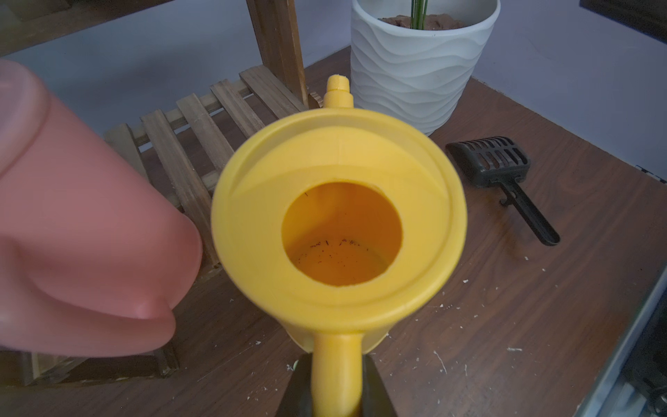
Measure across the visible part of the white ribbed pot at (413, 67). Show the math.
Physical size ≈ 18.0 cm
Opposite edges: (351, 67), (473, 67)
Size in pixels = 473 - 351 = 122 px
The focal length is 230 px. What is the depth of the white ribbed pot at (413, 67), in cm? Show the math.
Distance from the camera = focal length * physical size / size in pixels = 230 * 18.0 / 122 = 33.9 cm
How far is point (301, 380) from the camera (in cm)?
6.7
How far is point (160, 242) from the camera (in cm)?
13.7
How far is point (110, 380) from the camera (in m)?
0.21
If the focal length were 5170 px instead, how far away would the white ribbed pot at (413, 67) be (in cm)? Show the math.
Distance from the camera = focal length * physical size / size in pixels = 5170 * 18.0 / 122 = 762.8 cm
